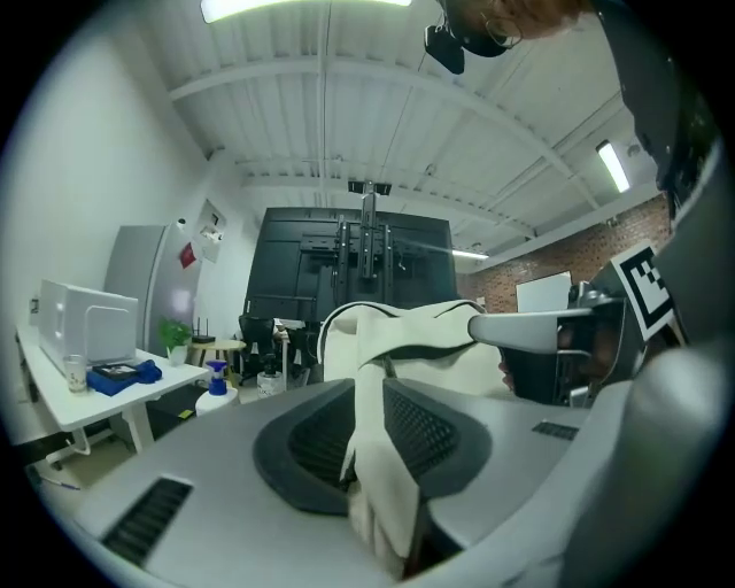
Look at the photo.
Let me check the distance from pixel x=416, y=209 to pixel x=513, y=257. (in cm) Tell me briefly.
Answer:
Straight line: 284 cm.
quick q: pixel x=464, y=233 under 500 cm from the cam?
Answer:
yes
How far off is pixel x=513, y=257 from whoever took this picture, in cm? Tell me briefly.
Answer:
344 cm from the camera.
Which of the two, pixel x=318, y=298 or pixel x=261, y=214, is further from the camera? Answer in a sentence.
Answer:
I'd go with pixel x=261, y=214.
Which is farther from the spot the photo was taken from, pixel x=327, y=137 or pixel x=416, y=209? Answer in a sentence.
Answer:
Pixel x=416, y=209 is the more distant one.
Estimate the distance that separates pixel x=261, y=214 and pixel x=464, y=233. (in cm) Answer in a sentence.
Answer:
I'd say 428 cm.
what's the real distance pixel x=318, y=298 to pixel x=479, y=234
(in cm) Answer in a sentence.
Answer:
It comes to 412 cm.
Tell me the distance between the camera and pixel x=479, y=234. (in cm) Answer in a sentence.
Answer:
The depth is 350 cm.
